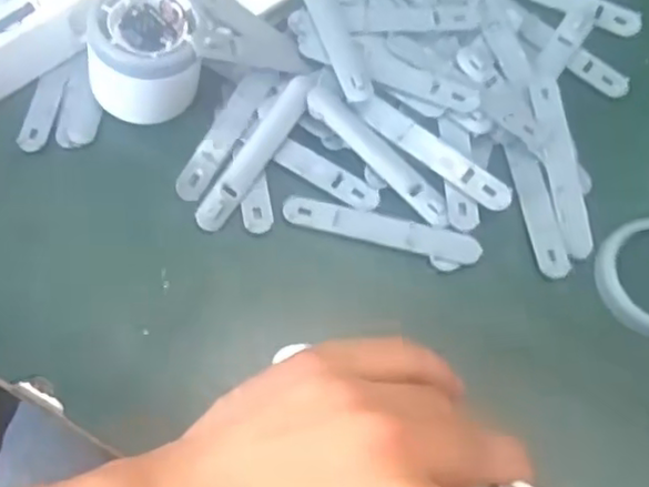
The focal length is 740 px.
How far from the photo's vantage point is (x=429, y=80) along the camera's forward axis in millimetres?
387

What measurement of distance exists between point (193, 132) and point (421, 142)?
117 millimetres

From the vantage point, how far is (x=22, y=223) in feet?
1.188

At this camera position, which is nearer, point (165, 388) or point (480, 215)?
point (165, 388)

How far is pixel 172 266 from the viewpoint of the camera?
360 millimetres

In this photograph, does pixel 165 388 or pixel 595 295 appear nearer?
pixel 165 388

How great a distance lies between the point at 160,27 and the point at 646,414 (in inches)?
11.36

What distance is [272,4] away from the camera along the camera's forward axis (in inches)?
15.73

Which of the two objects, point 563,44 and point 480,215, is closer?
point 480,215

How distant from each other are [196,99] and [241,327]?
0.130 meters

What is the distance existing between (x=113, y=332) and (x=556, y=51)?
278 millimetres

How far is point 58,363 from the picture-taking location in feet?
1.110

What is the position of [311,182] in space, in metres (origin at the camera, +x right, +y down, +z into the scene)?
(-0.007, -0.031, 0.379)

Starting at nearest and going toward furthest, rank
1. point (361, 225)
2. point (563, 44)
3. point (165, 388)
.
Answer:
point (165, 388) < point (361, 225) < point (563, 44)

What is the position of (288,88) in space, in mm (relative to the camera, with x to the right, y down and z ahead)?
(-19, -81, 388)

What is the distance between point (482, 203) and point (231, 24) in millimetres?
157

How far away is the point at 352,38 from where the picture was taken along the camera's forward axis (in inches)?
15.27

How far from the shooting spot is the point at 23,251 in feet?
1.173

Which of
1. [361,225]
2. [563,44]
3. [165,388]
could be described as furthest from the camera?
[563,44]

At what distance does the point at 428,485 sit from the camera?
243 millimetres

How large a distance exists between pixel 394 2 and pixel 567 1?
10.1 cm

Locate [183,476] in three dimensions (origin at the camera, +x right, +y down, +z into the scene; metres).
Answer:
(-0.047, 0.078, 0.248)

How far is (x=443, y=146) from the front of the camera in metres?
0.381
